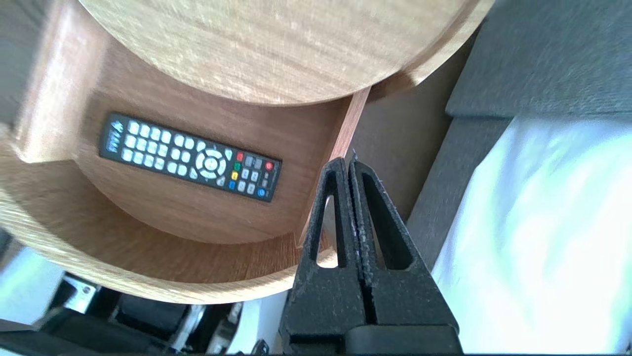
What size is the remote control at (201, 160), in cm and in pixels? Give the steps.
Real size ~ 18.4 cm
Edge pixels: (101, 133), (277, 181)
Apparent size = sqrt((277 - 101)**2 + (181 - 133)**2) = 182 px
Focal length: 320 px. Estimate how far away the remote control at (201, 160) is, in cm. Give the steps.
Distance from the camera = focal length * real size / apparent size = 320 * 18.4 / 182 = 32.4 cm
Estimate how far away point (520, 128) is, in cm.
52.2
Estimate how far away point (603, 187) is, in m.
0.362
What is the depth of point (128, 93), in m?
0.334
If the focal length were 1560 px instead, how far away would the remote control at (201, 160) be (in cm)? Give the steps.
Distance from the camera = focal length * real size / apparent size = 1560 * 18.4 / 182 = 157.7 cm
